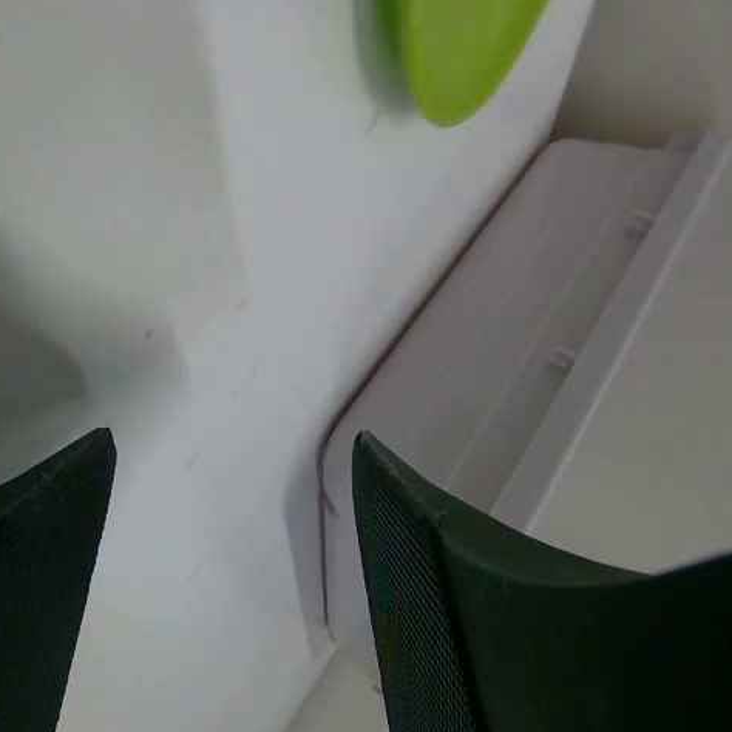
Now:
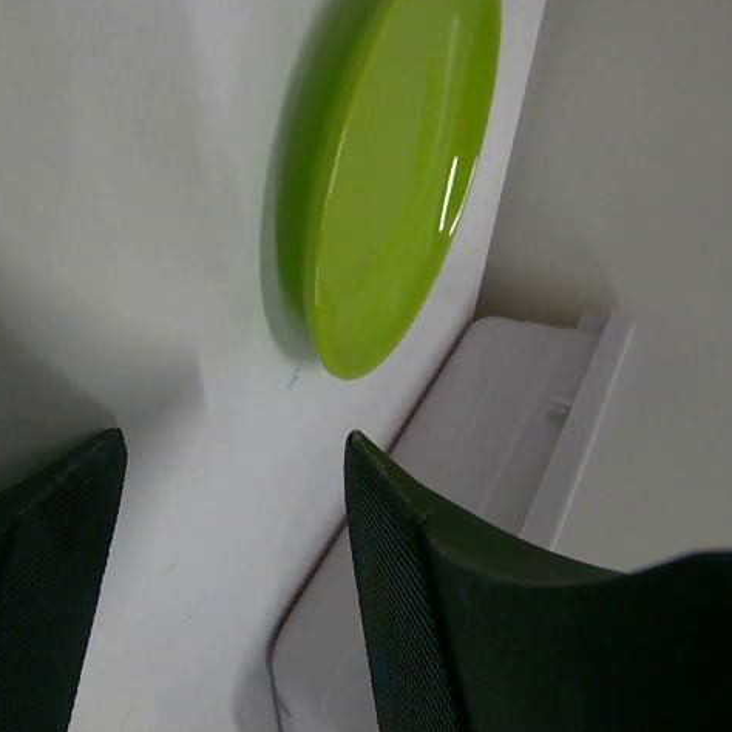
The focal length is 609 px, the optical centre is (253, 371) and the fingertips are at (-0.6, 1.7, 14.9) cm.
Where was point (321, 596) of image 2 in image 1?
[388, 384]
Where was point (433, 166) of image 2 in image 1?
out of view
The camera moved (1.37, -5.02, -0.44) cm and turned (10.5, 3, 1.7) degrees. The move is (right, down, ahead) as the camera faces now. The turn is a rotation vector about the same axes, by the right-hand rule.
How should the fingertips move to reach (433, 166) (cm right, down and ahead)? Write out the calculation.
Match in image 1: out of view, so can't triangulate
Depth by eye ≈ 25.8 cm
Right of the camera = (x - centre x) * depth / focal length = (433 - 253) * 25.8 / 609 = 7.6 cm
Down from the camera = (y - centre y) * depth / focal length = (166 - 371) * 25.8 / 609 = -8.7 cm
Offset = (right, down, depth) - fingertips = (7.6, -8.7, 25.8) - (-0.6, 1.7, 14.9) = (8.2, -10.4, 10.9) cm
Would closing now pinch that exact spot? no
